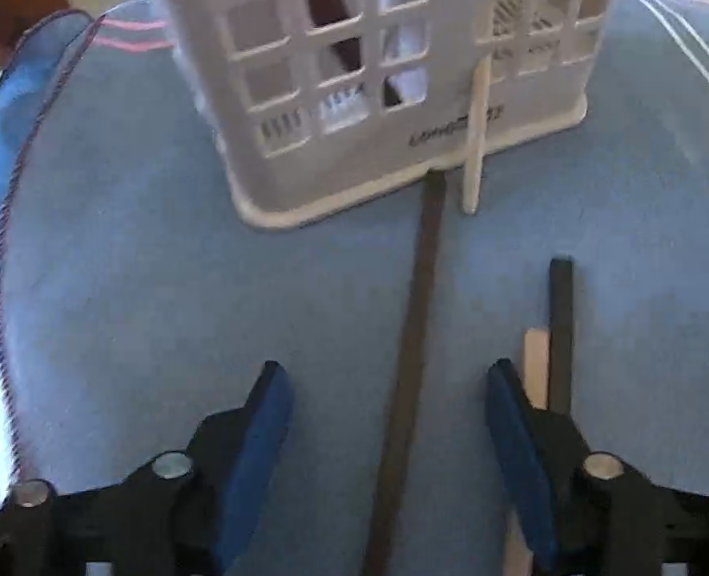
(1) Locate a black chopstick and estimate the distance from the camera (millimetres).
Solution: [560, 327], 128 millimeters
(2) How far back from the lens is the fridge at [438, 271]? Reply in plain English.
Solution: I don't see the fridge anywhere in the frame.
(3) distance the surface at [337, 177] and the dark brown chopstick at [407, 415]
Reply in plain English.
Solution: It comes to 72 millimeters.
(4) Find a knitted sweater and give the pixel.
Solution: I don't see a knitted sweater.
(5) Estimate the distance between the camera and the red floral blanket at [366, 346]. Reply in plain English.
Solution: I can't spot any red floral blanket.
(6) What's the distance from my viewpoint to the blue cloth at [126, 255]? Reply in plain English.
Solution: Roughly 145 millimeters from the viewpoint.
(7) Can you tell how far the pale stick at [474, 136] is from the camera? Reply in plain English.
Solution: 138 millimeters from the camera.
